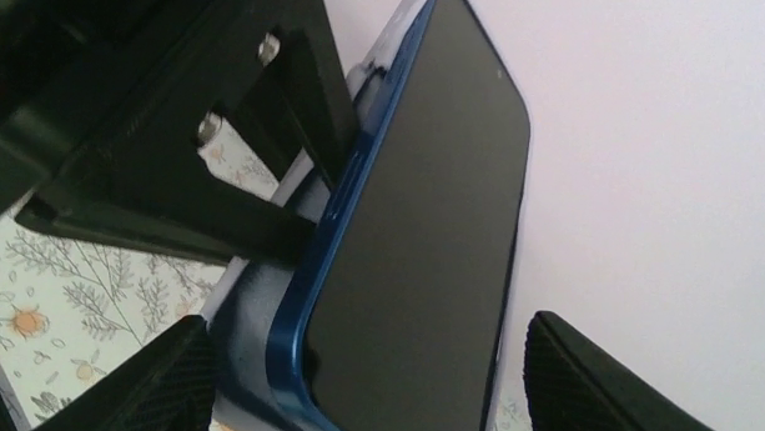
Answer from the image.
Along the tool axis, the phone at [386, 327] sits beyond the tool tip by 0.4in.
